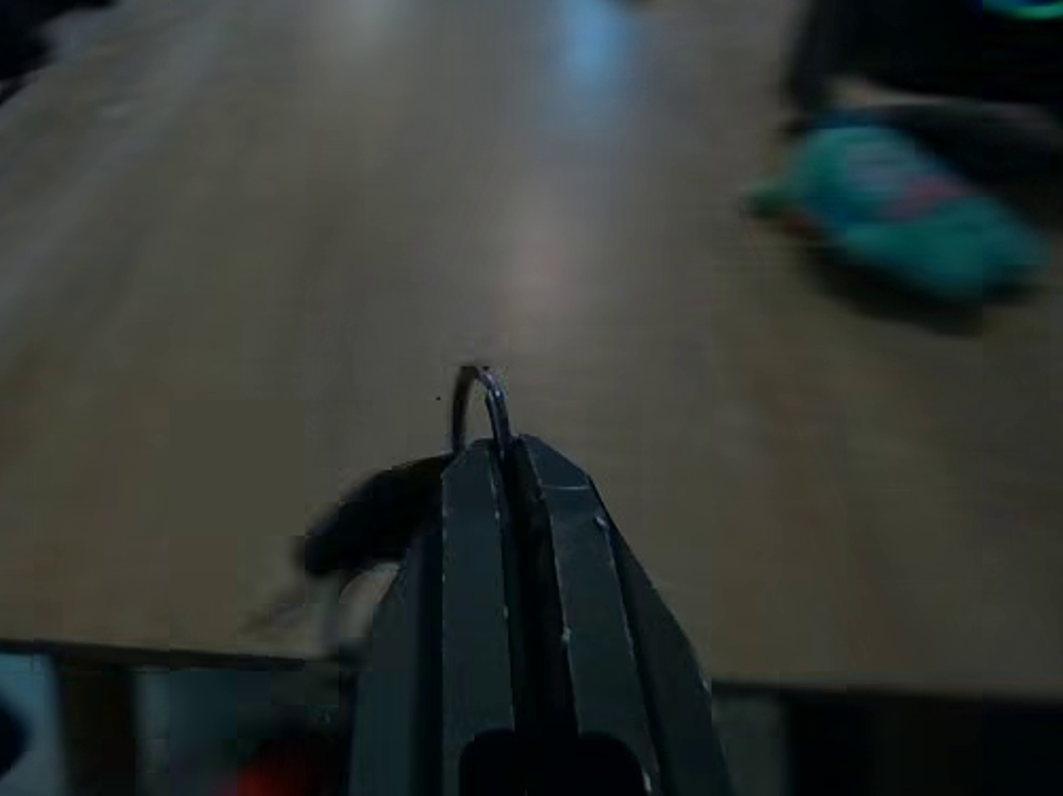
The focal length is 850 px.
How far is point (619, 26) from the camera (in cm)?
56.1
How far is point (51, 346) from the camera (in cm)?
33.4
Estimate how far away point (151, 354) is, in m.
0.32
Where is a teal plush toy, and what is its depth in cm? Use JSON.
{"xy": [860, 187], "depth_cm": 29.3}
